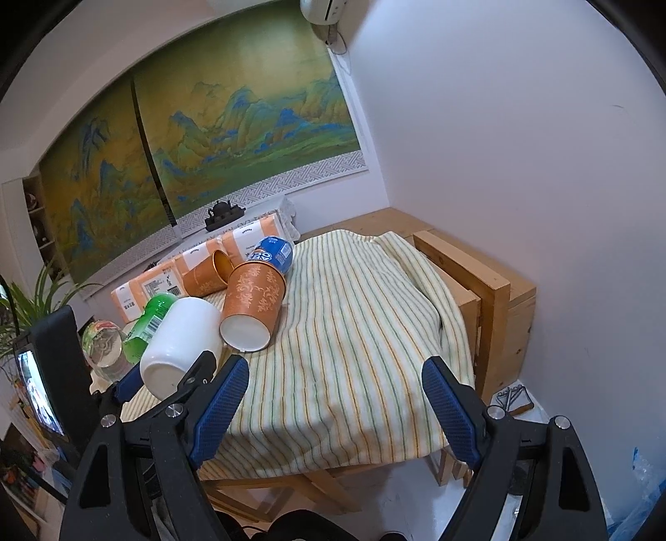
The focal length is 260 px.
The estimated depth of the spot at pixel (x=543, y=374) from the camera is 630 mm.
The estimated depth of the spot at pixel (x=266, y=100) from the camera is 1402 mm.
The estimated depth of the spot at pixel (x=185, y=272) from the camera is 464 mm.
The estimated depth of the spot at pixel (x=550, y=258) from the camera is 518 mm.
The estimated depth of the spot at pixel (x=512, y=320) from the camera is 635 mm.
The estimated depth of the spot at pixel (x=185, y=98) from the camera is 1259 mm.
